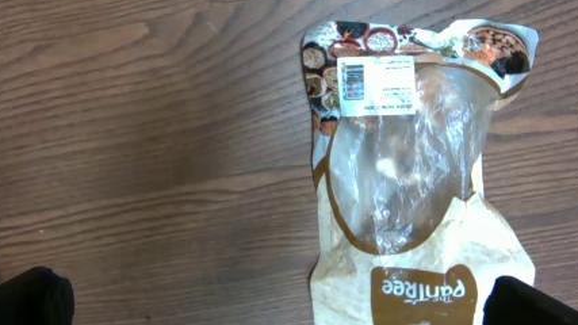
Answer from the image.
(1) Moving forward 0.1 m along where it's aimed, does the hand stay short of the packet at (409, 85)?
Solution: yes
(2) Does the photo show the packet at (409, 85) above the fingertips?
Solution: yes
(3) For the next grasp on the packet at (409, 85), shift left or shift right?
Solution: right
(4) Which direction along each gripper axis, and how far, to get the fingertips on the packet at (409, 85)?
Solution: 0.087 m to the right, 0.020 m down, 0.194 m forward
